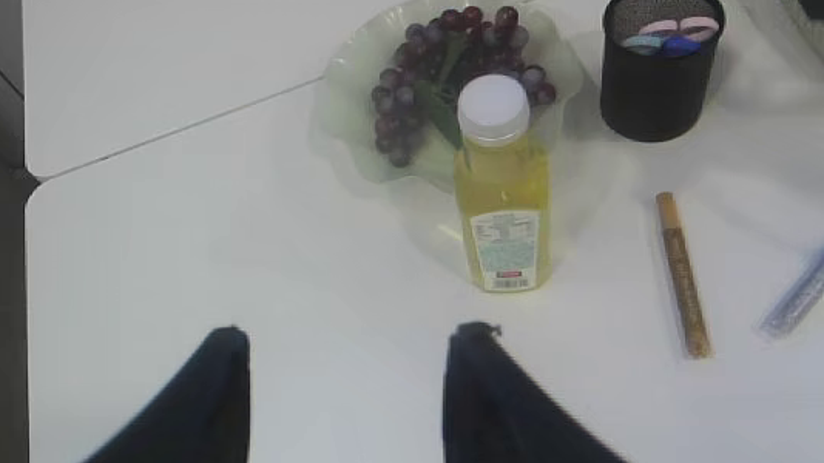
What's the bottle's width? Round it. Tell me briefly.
Somewhere near 6 centimetres.
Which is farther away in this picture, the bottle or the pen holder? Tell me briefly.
The pen holder is deeper.
